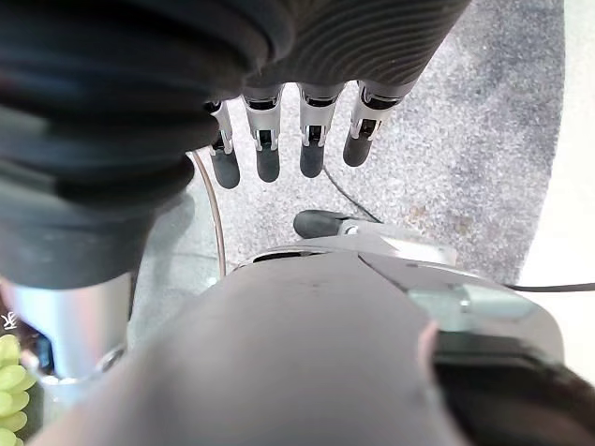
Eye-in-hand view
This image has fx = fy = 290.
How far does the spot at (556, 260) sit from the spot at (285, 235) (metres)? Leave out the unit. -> 0.54
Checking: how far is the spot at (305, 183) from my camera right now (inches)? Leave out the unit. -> 26
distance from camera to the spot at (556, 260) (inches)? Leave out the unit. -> 23
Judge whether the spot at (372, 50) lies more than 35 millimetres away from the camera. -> Yes.
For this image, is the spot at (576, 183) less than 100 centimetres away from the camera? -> Yes.
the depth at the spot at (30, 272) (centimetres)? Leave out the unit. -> 5
